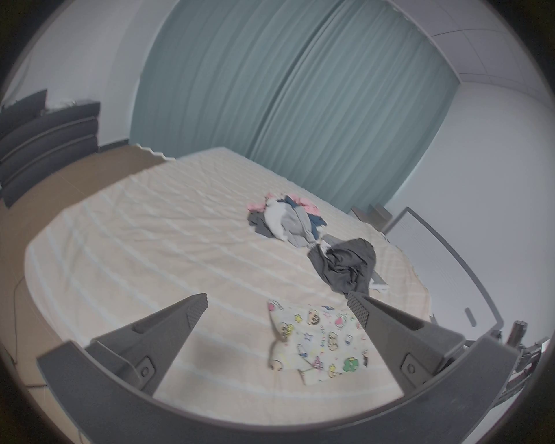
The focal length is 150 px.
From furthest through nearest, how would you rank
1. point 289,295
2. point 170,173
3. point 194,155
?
point 194,155 → point 170,173 → point 289,295

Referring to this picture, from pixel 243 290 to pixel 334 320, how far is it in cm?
27.2

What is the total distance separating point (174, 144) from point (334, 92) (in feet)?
5.824

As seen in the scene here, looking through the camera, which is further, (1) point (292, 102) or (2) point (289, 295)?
(1) point (292, 102)

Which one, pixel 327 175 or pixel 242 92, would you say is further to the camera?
pixel 327 175

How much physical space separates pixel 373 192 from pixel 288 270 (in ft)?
5.640

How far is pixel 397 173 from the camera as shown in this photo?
147.4 cm

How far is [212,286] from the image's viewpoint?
0.332 metres

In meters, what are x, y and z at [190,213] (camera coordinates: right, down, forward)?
(-0.301, -0.028, 0.475)

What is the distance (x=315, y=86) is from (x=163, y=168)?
1417 mm

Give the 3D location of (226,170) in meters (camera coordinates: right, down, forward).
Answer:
(-0.321, -0.320, 0.885)

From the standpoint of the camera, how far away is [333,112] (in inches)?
46.82

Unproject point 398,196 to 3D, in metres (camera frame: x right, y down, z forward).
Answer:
(1.513, -0.318, 1.545)

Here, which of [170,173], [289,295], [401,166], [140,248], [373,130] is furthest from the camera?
[401,166]

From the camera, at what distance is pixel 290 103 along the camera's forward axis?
1162mm

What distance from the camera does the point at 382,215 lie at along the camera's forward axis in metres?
1.594

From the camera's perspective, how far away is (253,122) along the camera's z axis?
4.206 ft

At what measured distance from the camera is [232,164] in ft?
3.356

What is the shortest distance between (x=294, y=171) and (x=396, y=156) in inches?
48.40

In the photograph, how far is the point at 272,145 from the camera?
1403mm

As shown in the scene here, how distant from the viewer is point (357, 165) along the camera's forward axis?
4.800 feet

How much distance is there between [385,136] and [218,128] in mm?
1760

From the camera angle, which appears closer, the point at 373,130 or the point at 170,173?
the point at 170,173
